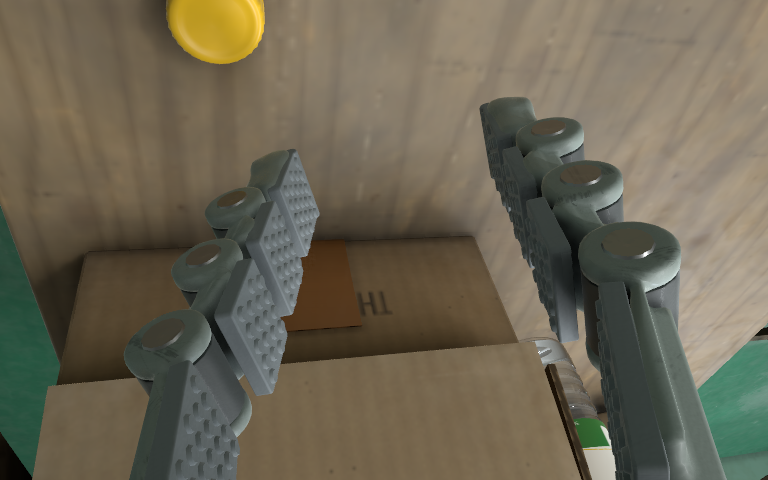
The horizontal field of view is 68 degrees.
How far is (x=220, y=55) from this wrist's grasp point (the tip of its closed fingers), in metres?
0.09

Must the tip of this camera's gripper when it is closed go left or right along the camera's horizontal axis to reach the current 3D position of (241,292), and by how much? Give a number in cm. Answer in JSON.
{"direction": "left", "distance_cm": 3.0}

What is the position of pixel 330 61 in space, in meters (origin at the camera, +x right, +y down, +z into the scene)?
(-0.020, -0.068, 0.217)

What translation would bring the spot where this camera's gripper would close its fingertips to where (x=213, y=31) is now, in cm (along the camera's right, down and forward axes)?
(-5.9, -5.6, 3.9)

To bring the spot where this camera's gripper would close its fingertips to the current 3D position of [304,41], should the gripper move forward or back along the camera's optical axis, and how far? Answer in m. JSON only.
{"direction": "forward", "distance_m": 0.061}

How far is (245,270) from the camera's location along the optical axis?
0.11 m

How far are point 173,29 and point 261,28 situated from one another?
2.8 centimetres

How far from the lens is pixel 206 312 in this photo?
10.9 centimetres

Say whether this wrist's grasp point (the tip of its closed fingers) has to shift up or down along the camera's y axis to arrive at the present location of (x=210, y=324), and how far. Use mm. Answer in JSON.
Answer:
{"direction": "down", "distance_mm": 29}

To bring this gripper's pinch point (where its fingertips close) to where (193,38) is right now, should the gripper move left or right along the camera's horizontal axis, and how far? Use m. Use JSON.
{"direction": "left", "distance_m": 0.066}

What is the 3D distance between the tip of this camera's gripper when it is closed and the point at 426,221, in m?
0.14

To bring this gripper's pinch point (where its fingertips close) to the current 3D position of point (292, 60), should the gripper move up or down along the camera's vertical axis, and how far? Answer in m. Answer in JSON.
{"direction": "up", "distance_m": 0.055}

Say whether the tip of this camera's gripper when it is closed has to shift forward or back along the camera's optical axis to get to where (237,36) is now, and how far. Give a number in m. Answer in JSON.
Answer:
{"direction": "forward", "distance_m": 0.041}

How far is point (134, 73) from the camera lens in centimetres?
20.6

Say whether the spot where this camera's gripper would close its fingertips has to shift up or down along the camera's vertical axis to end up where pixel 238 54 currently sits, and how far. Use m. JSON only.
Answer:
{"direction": "up", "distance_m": 0.051}

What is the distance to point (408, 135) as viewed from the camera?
24.9cm

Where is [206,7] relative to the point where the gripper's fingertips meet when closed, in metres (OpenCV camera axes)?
(-0.059, -0.061, 0.033)

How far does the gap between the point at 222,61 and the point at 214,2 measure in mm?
20

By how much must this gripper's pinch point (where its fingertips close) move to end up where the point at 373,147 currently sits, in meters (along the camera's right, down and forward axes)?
(-0.008, -0.028, 0.101)

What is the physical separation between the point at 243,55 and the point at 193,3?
2.3 centimetres
